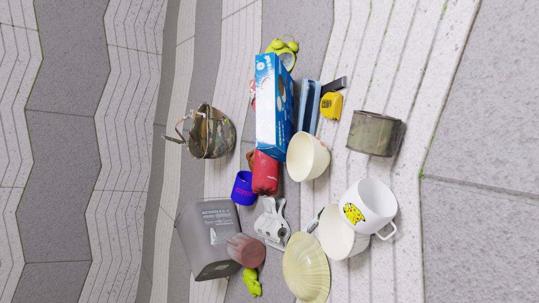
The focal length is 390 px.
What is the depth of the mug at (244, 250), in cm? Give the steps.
Opposite edges: (224, 237), (265, 258)
Actual span ≈ 14.0 cm
Span in the image = sqrt((265 - 224)^2 + (258 - 237)^2) = 46 px
Distance from the camera = focal length * actual span / span in the image = 390 * 14.0 / 46 = 118.7 cm
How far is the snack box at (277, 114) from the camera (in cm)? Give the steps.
Opposite edges: (274, 52), (274, 159)
Actual span ≈ 27.3 cm
Span in the image = 159 - 52 = 107 px
Distance from the camera = focal length * actual span / span in the image = 390 * 27.3 / 107 = 99.5 cm
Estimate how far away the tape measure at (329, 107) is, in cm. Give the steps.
Opposite edges: (331, 91), (331, 119)
Actual span ≈ 6.6 cm
Span in the image = 119 - 91 = 28 px
Distance from the camera = focal length * actual span / span in the image = 390 * 6.6 / 28 = 91.9 cm
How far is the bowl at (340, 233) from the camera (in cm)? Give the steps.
Opposite edges: (323, 208), (365, 249)
Actual span ≈ 12.0 cm
Span in the image = sqrt((365 - 323)^2 + (249 - 208)^2) = 59 px
Distance from the camera = focal length * actual span / span in the image = 390 * 12.0 / 59 = 79.3 cm
